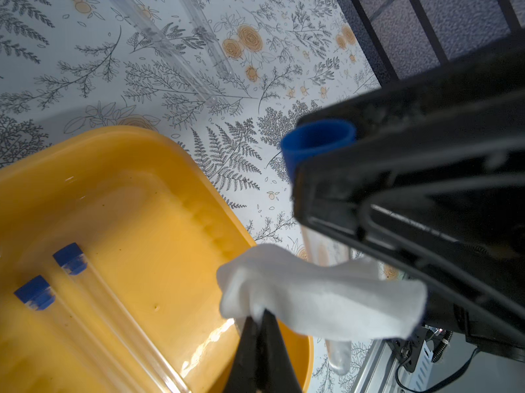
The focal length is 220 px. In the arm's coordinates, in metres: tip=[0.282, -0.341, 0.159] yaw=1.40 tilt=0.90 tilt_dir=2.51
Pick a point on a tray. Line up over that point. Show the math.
Tray: pixel (144, 149)
Where the gripper would land: (186, 292)
Gap right in the picture ~ -0.053 m
Gap up in the picture ~ 0.101 m
Picture right, in the arm's axes = (cos(yaw), sin(yaw)) = (cos(1.40), sin(1.40)) = (0.170, 0.985)
Picture up, in the arm's axes = (-sin(yaw), cos(yaw)) = (-0.985, 0.170)
Move = gap right * picture right + gap up * picture up = -0.053 * (0.170, 0.985) + 0.101 * (-0.985, 0.170) = (-0.108, -0.035) m
Goal = tip + move = (0.282, -0.341) + (-0.108, -0.035) = (0.174, -0.376) m
Distance to move = sqrt((-0.108)**2 + (-0.035)**2) = 0.114 m
Already lined up (within 0.02 m)? 0.114 >= 0.02, so no
